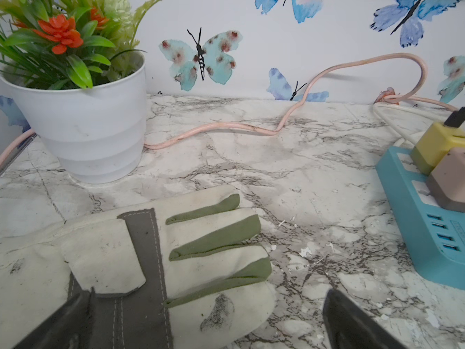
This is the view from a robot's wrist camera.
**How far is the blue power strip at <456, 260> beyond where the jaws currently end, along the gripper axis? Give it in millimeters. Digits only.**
77

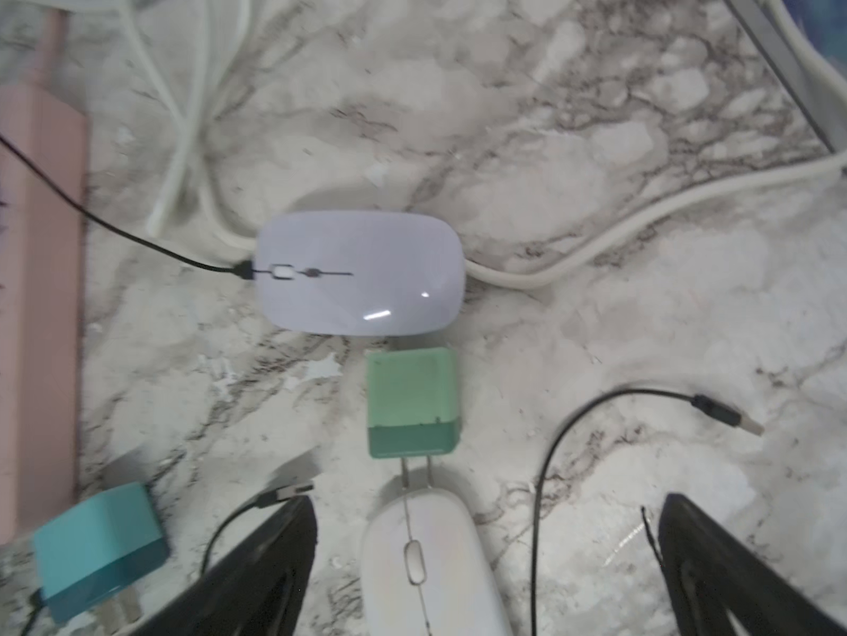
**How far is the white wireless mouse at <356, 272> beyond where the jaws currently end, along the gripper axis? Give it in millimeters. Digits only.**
98

